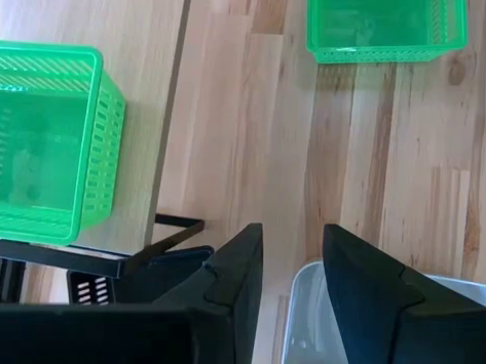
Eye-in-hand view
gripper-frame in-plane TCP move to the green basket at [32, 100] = left: 189 mm, up: 29 mm
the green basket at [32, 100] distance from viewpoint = 248 mm
